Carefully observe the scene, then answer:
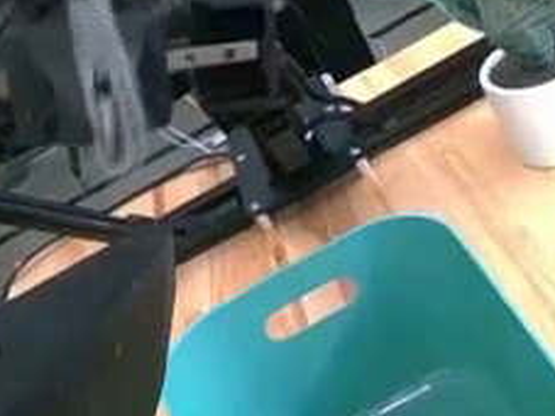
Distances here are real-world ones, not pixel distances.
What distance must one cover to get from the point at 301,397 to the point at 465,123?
1.097 ft

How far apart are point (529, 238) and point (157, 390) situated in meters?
0.51

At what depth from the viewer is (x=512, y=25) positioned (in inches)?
21.84

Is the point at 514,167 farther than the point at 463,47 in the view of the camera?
No

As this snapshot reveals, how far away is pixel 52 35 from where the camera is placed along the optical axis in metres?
0.35

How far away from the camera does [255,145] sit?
77.7 cm

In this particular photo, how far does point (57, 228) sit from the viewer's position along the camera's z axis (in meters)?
0.76

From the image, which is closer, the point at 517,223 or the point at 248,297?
the point at 248,297

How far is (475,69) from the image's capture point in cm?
76.4

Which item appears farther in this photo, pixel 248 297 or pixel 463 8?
pixel 463 8

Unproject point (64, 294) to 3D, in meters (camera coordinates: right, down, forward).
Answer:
(-0.022, 0.009, 0.083)

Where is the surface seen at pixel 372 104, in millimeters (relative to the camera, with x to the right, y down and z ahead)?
(99, -108, 809)

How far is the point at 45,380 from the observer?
67 millimetres

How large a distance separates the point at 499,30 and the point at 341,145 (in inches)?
9.00

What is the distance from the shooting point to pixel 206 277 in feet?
2.41

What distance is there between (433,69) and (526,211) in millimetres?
255

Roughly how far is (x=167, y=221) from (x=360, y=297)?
1.172 ft

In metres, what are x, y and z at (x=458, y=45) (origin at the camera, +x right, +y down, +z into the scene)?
(0.197, -0.176, 0.838)

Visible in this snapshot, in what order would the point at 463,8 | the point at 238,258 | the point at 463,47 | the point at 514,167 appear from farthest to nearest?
the point at 463,47
the point at 238,258
the point at 514,167
the point at 463,8

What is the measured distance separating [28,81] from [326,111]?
0.44 metres

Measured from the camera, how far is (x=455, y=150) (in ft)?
2.29

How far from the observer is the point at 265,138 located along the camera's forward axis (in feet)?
2.43

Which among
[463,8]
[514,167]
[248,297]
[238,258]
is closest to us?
[248,297]
